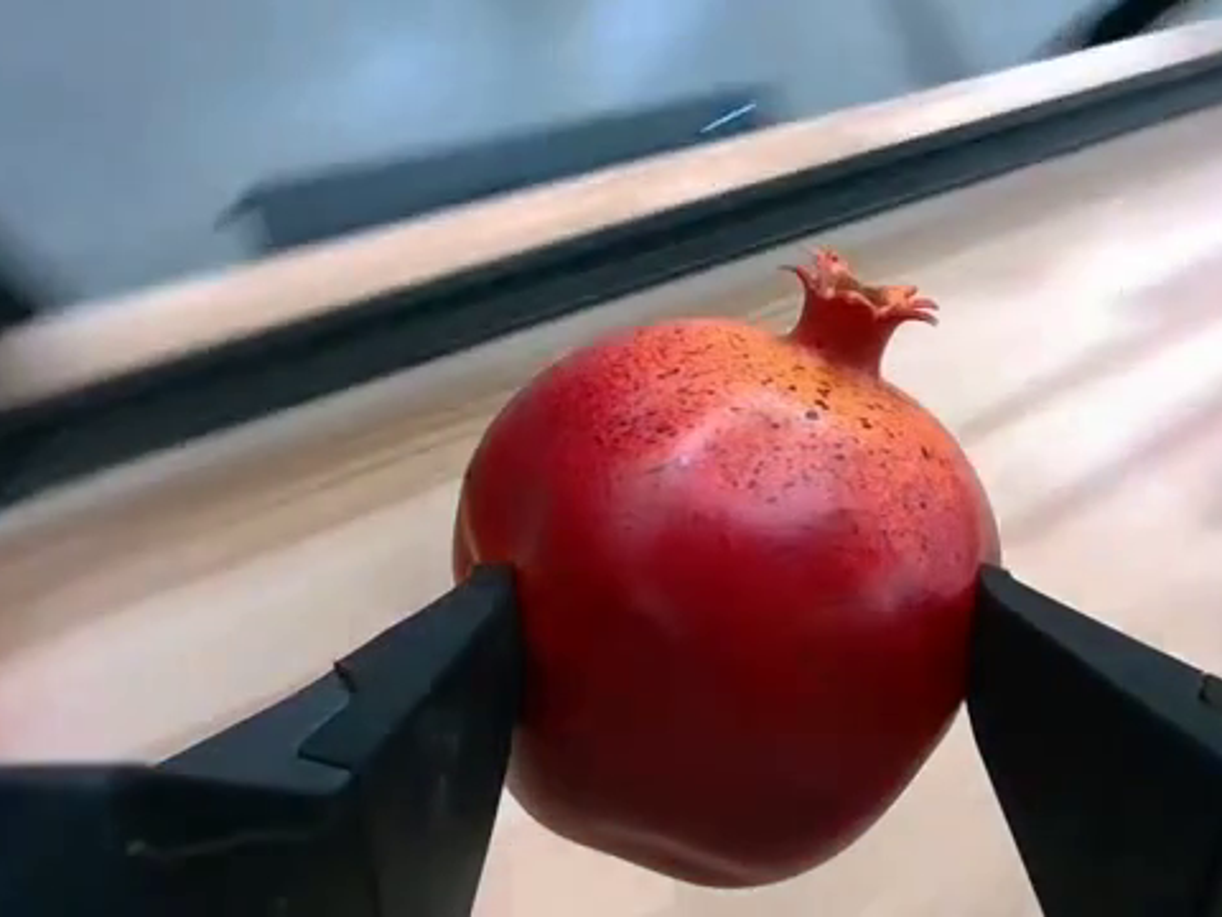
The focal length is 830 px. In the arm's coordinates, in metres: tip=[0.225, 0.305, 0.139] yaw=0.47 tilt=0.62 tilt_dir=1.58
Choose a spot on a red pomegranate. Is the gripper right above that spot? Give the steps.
Red pomegranate: pixel (726, 599)
Where the gripper would land: (756, 609)
Offset right in the image ≈ -0.010 m
Offset up in the image ≈ 0.001 m
Image right, in the arm's axes = (cos(yaw), sin(yaw)) = (cos(0.47), sin(0.47)) = (0.892, 0.453)
Image up, in the arm's axes = (-sin(yaw), cos(yaw)) = (-0.453, 0.892)
Move = offset right × image right + offset up × image up = -0.010 × (0.892, 0.453) + 0.001 × (-0.453, 0.892) = (-0.009, -0.004) m
New position = tip + move = (0.225, 0.305) + (-0.009, -0.004) = (0.216, 0.301) m
Distance to move = √((-0.009)² + (-0.004)²) = 0.010 m
Lined up (within 0.02 m)? 0.010 < 0.02, so yes
